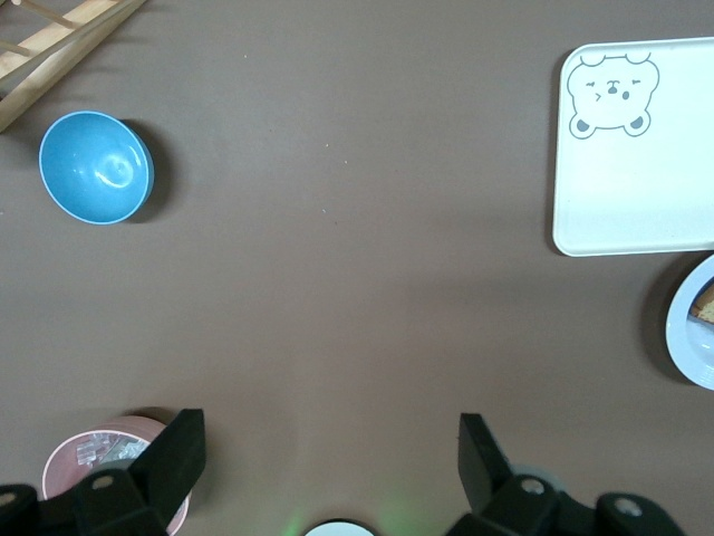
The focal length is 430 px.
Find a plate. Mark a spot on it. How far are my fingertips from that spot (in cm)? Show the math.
Where the fingertips would meet: pixel (333, 436), depth ≈ 16.4 cm
Plate: pixel (636, 106), depth ≈ 55.0 cm
Forward = object depth - fingertip depth = 55.0 - 16.4 = 38.6 cm
Right of the fingertips ≈ 36.5 cm
Down from the fingertips ≈ -27.6 cm
Total distance = √(forward² + right² + down²) = √(38.6² + 36.5² + (-27.6)²) = 59.9 cm
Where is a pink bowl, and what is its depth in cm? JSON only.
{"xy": [63, 474], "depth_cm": 61.4}
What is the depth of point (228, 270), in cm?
60.8
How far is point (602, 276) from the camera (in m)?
0.604
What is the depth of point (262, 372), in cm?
64.2
